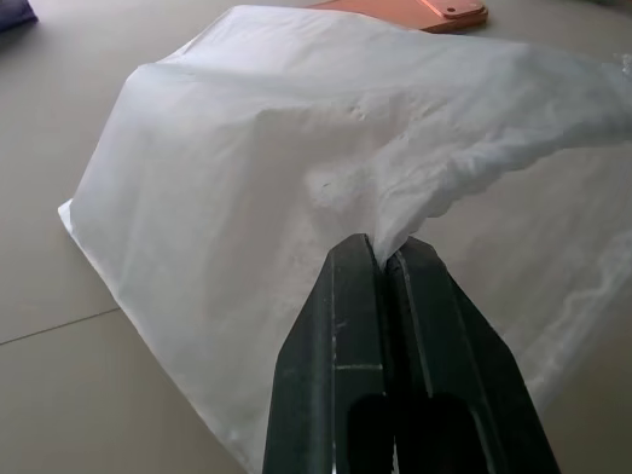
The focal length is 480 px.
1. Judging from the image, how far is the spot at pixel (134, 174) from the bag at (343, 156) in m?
0.096
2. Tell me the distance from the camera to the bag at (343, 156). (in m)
0.126
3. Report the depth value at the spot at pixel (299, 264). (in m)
0.127
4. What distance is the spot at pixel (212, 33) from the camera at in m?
0.260
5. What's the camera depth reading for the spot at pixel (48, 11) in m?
0.416
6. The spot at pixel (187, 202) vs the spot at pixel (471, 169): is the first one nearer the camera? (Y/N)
N.
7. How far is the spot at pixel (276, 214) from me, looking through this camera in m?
0.134
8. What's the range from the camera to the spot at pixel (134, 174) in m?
0.184
